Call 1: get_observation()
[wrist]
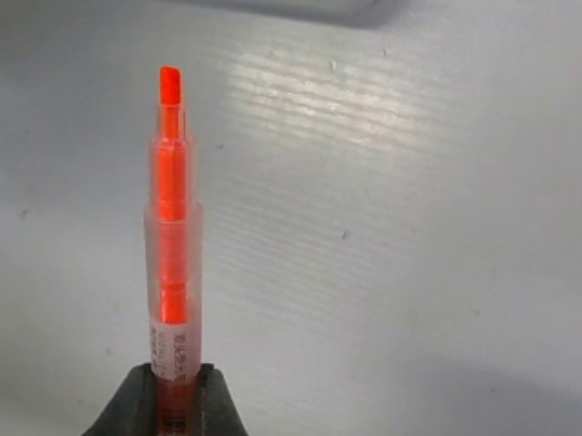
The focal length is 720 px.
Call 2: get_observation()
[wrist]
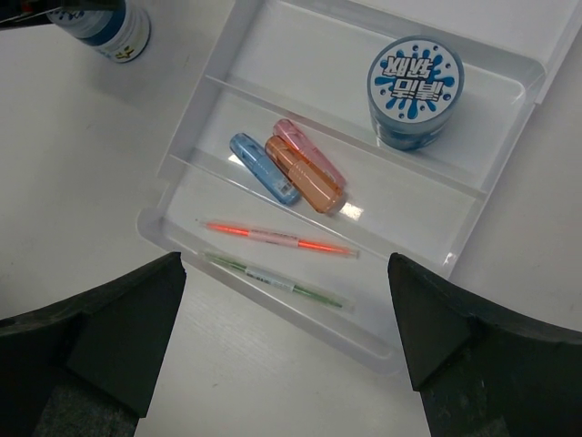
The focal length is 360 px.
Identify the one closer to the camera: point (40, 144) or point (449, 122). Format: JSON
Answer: {"estimate": "point (449, 122)"}
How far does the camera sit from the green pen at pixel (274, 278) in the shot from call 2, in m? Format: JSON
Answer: {"estimate_m": 0.33}
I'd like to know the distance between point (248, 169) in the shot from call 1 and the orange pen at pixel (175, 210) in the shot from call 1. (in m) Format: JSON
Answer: {"estimate_m": 0.16}
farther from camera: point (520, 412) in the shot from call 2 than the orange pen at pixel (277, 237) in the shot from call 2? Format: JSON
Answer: {"estimate": false}
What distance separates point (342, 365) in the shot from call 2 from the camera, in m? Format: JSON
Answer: {"estimate_m": 0.31}
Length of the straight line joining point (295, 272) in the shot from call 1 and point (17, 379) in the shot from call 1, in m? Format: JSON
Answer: {"estimate_m": 0.15}
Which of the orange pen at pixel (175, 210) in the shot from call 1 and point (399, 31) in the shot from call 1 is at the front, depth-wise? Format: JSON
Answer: {"estimate": "orange pen at pixel (175, 210) in the shot from call 1"}
